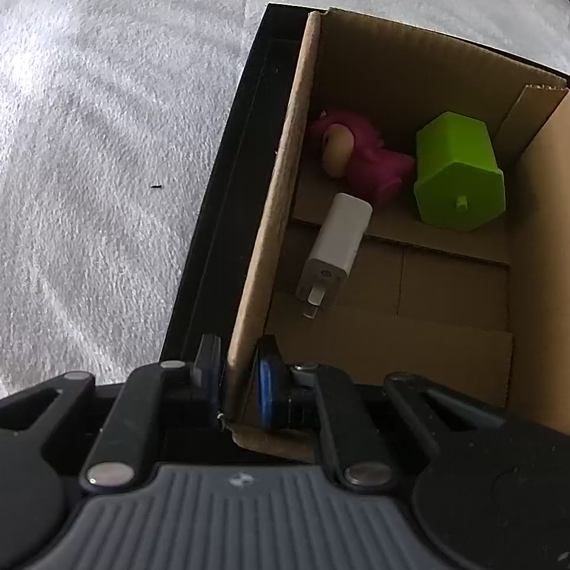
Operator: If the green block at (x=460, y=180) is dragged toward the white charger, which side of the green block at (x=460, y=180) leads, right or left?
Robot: Left
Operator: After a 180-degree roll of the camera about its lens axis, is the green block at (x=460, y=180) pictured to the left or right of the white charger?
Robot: Left
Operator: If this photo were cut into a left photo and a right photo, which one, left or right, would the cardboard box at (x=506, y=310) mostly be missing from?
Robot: Left
